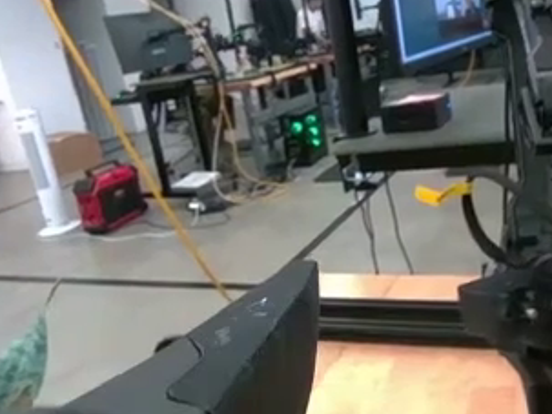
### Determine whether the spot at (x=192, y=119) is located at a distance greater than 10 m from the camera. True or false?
False

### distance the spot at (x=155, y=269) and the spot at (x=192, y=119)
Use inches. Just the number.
61.8

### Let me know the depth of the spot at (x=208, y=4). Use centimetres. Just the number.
559.0

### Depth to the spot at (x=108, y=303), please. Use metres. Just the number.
3.218

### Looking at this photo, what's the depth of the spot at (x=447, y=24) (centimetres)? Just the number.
113.0

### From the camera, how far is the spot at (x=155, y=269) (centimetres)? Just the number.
358.1

